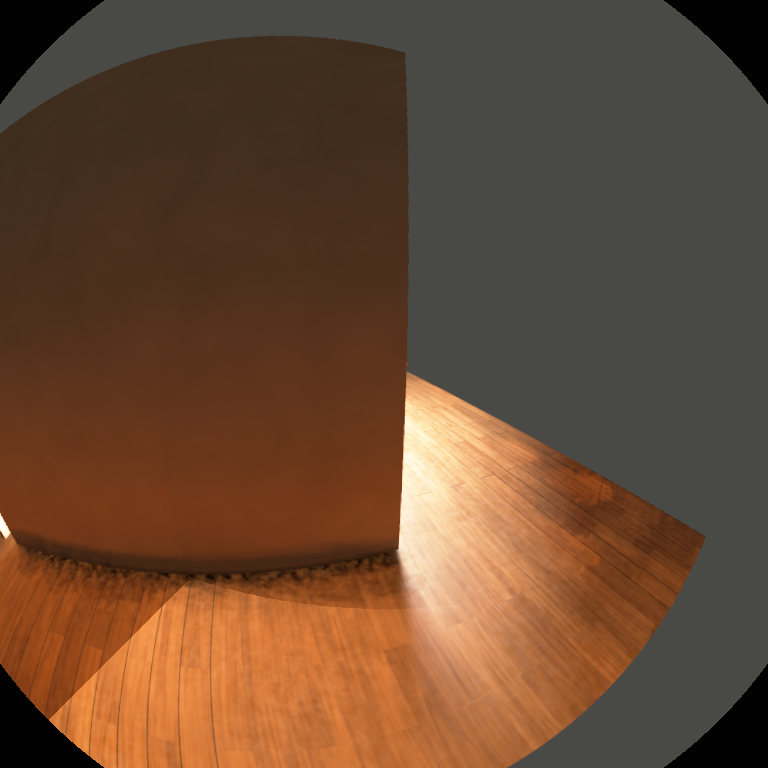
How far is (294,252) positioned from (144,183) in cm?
63.9

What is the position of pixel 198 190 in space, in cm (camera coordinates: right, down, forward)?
(-59.6, -62.2, 63.5)

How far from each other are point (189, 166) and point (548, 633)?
84.13 inches

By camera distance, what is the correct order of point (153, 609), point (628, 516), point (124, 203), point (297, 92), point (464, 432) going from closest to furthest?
point (124, 203) < point (297, 92) < point (153, 609) < point (628, 516) < point (464, 432)

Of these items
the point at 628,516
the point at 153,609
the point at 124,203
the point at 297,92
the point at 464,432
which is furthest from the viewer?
the point at 464,432

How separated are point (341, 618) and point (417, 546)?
55.1 centimetres

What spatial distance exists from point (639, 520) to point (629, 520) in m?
0.086

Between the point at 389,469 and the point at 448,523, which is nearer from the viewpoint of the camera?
the point at 389,469

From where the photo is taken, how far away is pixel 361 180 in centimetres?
80.4

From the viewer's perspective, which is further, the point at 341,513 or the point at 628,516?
the point at 628,516

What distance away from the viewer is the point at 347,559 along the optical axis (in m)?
1.177

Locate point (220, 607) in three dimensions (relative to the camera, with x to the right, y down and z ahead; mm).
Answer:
(-687, 940, 803)

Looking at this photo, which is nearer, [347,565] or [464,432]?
[347,565]

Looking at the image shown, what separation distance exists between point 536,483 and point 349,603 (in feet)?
4.871

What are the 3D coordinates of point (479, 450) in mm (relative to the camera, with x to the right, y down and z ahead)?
(807, 562, 2287)

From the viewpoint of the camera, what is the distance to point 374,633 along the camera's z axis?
0.797 metres

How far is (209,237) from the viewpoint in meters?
0.697

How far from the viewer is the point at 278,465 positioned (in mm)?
958

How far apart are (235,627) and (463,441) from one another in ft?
7.254

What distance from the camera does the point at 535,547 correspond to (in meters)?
1.181

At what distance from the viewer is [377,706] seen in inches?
19.29

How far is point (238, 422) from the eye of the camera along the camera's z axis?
874 mm

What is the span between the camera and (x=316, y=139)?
2.328 feet
